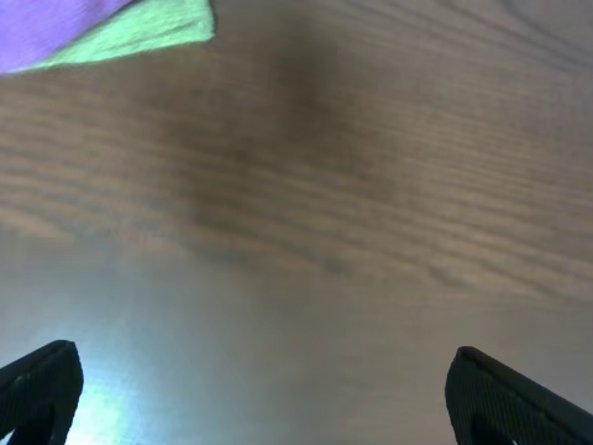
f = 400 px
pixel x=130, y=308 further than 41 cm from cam no
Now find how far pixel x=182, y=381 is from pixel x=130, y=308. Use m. roughly 0.055 m
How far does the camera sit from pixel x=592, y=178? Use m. roughly 0.351 m
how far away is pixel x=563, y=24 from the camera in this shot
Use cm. roughly 36.0 cm
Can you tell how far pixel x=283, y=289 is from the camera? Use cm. roughly 26.6 cm
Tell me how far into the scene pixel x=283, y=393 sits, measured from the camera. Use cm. roughly 25.9 cm
